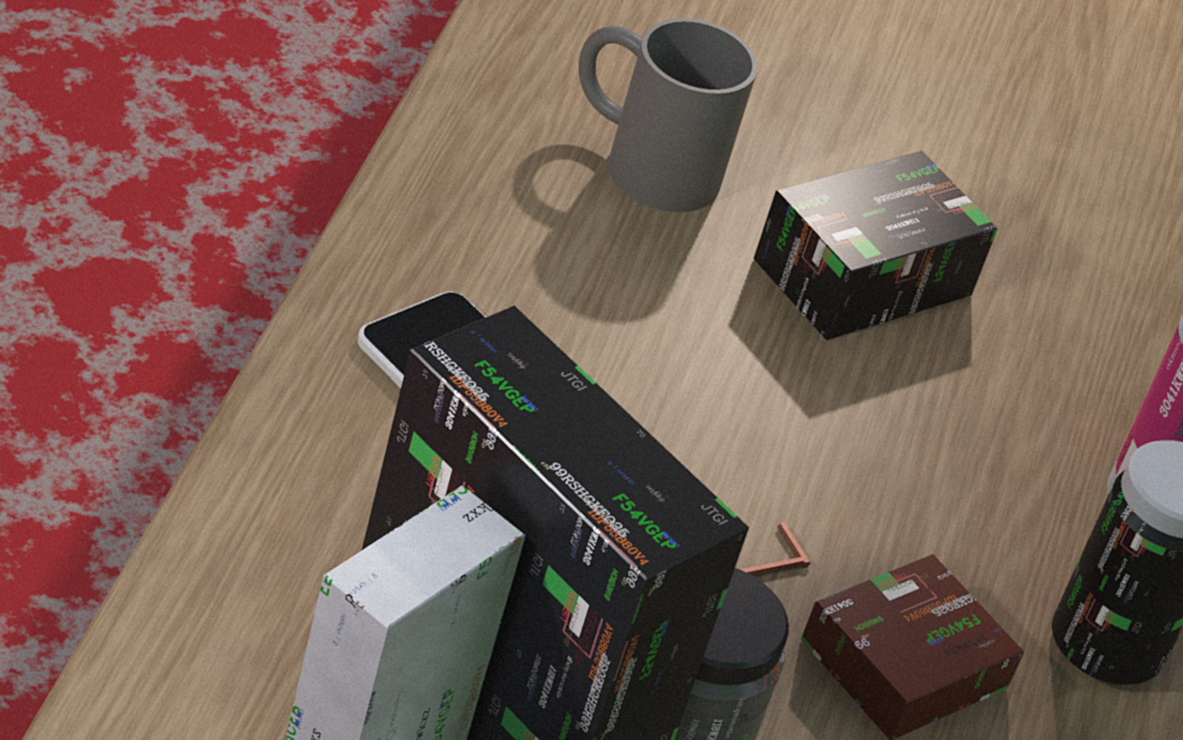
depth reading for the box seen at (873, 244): 1.79 m
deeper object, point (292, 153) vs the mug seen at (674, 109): point (292, 153)
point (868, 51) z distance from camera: 2.01 m
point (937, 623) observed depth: 1.62 m
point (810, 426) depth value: 1.75 m
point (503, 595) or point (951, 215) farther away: point (951, 215)
